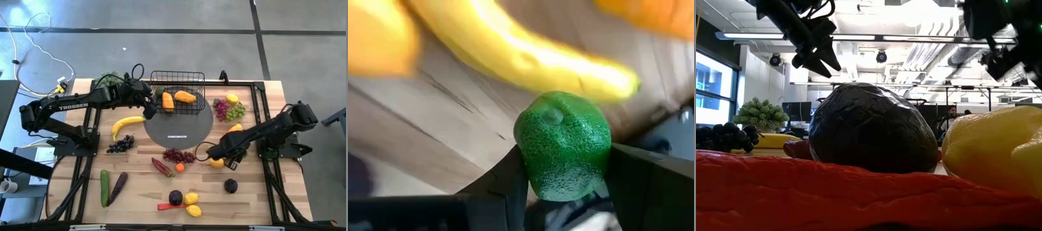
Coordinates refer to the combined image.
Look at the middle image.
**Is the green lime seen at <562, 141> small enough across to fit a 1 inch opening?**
no

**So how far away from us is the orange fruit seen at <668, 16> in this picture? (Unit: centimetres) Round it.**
11 centimetres

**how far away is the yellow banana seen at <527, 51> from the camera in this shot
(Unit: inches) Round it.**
4 inches

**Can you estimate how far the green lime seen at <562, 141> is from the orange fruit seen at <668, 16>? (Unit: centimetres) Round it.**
9 centimetres

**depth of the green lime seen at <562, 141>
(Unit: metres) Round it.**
0.08 metres

